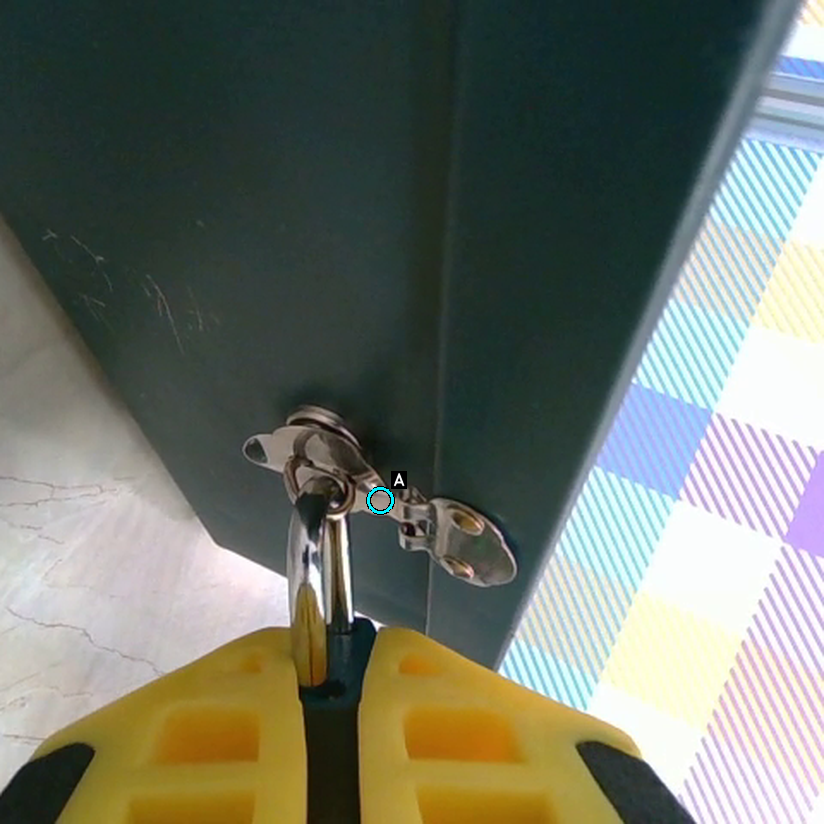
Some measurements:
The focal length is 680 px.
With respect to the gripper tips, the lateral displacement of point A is 7 mm right.
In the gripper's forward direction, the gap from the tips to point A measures 14 mm.
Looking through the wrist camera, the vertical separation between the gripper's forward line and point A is 19 mm up.
